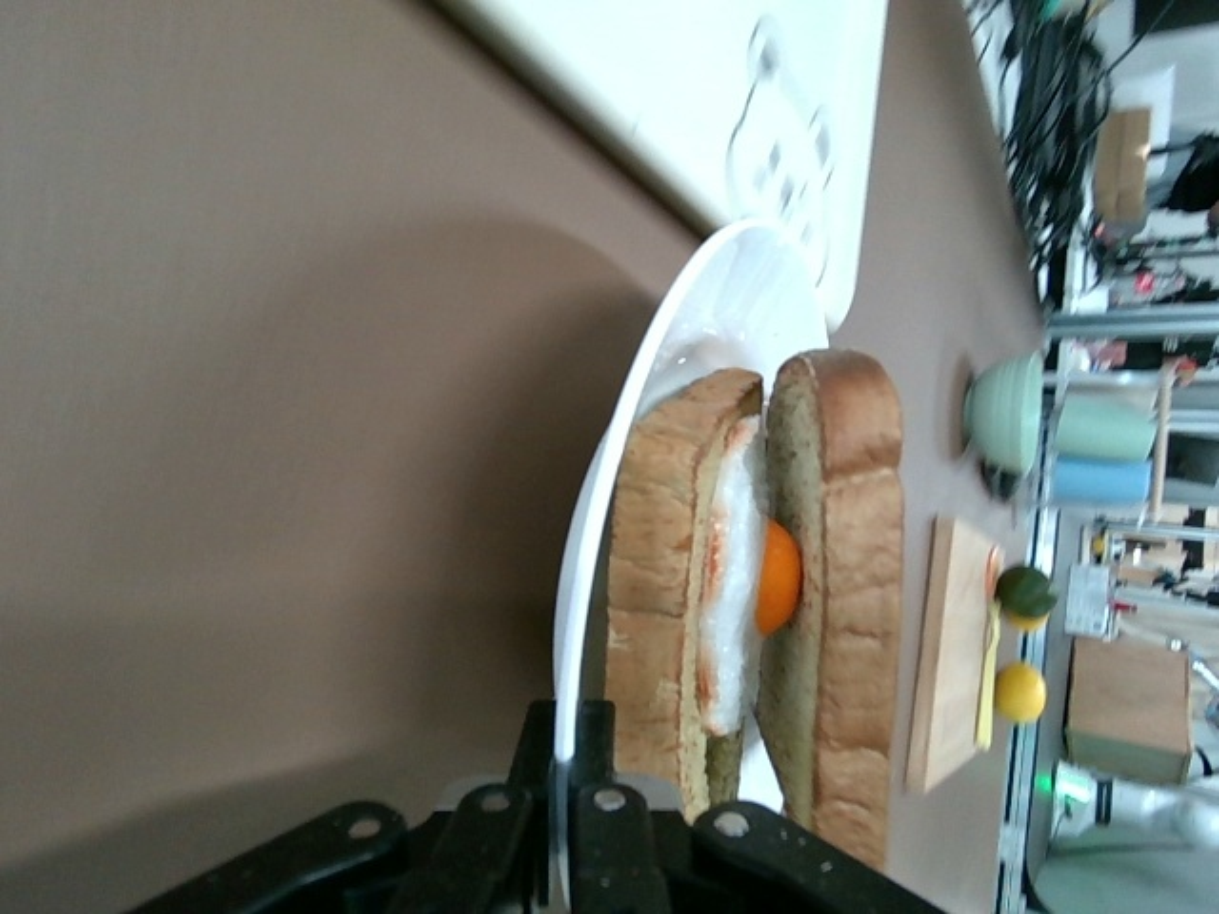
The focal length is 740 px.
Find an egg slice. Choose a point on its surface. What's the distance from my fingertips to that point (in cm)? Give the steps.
Where the fingertips would meet: at (570, 744), depth: about 16.4 cm
Egg slice: at (730, 642), depth: about 18.4 cm
Forward = object depth - fingertip depth = 18.4 - 16.4 = 2.0 cm
Right of the fingertips: about 3.9 cm
Down from the fingertips: about -1.8 cm
Straight-line distance = sqrt(forward^2 + right^2 + down^2) = sqrt(2.0^2 + 3.9^2 + (-1.8)^2) = 4.7 cm
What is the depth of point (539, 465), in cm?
21.5
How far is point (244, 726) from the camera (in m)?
0.146
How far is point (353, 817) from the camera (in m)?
0.110
